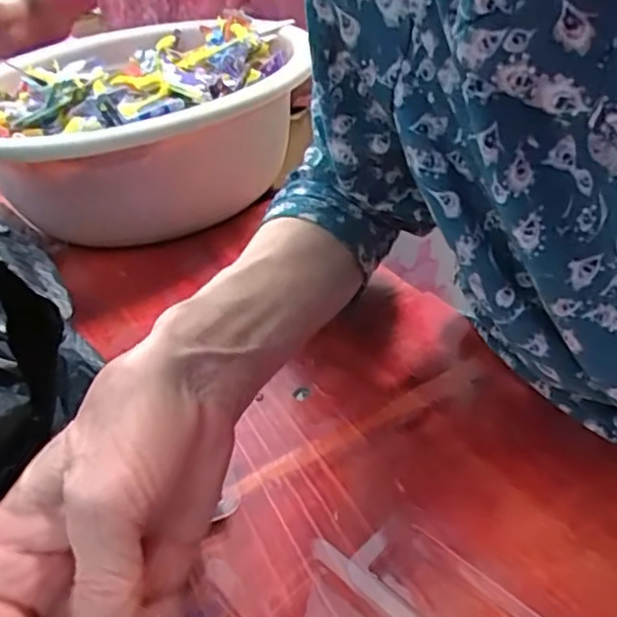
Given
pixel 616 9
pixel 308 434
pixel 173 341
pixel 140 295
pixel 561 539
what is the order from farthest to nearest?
1. pixel 140 295
2. pixel 308 434
3. pixel 561 539
4. pixel 173 341
5. pixel 616 9

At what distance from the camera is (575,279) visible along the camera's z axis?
23.1 centimetres

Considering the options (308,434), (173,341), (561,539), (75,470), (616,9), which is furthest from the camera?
(308,434)

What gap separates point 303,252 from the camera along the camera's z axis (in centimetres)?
32.0

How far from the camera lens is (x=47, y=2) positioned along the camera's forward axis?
97.9 centimetres

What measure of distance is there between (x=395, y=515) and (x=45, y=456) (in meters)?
0.154

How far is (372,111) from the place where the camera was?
297 millimetres

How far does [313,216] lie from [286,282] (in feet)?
0.180

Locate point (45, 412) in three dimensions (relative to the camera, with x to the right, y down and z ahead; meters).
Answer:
(-0.122, 0.049, 0.293)

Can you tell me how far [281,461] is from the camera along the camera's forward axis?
31.8cm

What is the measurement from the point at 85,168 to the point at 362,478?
12.35 inches

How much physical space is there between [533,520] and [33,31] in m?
1.014

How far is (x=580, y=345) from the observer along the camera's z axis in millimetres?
241

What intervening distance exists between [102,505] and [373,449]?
0.162 metres

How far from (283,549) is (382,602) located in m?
0.052

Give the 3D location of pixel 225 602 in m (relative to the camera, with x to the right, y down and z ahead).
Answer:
(-0.035, 0.125, 0.258)

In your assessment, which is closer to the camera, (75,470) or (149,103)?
(75,470)

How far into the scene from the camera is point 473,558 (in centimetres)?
26.0

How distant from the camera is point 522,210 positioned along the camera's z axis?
224mm

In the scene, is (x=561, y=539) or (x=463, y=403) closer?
(x=561, y=539)

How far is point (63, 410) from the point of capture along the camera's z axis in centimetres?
29.0

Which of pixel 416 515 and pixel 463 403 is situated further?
pixel 463 403

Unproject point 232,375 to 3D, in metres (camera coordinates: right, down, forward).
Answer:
(-0.029, 0.026, 0.238)
